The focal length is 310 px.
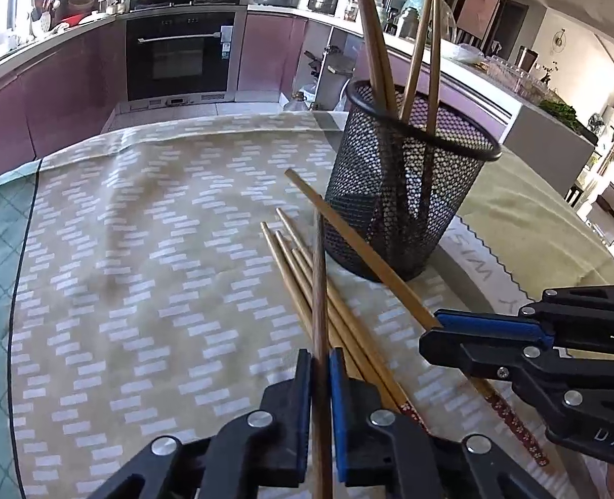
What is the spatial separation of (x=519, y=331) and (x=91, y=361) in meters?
0.196

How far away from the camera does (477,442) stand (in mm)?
59

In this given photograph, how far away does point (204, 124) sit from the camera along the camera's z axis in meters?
0.255

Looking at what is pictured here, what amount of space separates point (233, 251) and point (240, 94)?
2339 mm

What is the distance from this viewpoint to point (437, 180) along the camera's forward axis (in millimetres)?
135

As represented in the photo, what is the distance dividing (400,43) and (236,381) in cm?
113.2

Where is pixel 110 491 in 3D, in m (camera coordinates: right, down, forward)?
(-0.045, 0.051, 0.042)

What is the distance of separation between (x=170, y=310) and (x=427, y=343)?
0.123 meters

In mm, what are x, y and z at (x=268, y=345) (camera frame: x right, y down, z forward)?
(-19, 46, 143)

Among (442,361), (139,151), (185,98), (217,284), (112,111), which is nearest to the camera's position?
(442,361)

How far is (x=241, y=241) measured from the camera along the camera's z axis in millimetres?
187

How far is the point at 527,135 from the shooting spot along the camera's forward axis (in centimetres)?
60.6

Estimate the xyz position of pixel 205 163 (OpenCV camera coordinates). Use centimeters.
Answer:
(-8.1, -7.0, 23.5)

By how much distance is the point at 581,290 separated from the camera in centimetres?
12.0

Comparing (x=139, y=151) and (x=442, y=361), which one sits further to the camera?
(x=139, y=151)

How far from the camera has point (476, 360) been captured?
101mm

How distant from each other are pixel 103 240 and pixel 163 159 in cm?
8.7

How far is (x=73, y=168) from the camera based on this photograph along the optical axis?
19.6cm

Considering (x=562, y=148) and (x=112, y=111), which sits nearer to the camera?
(x=562, y=148)

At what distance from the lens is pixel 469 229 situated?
0.246 metres

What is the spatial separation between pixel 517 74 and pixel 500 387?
975mm

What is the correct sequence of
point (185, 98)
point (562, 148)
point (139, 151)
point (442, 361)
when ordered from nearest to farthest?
point (442, 361) < point (139, 151) < point (562, 148) < point (185, 98)
